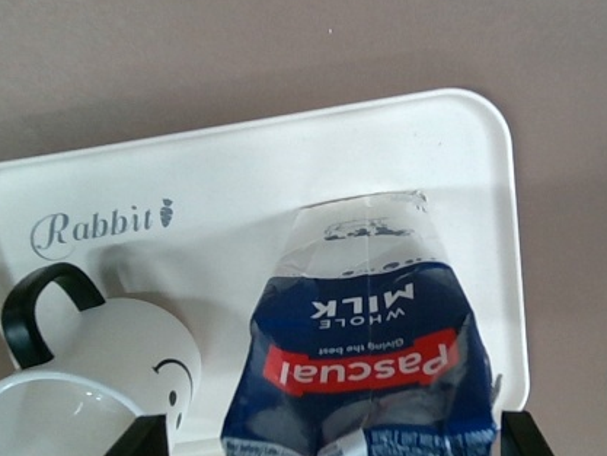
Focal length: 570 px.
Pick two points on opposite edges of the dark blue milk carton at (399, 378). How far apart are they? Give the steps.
Actual span ≈ 6.5 cm
Edge pixels: (242, 378), (491, 378)
Apparent span = 491 - 242 = 249 px
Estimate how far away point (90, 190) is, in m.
0.310
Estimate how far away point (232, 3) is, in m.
0.283
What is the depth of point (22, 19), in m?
0.283
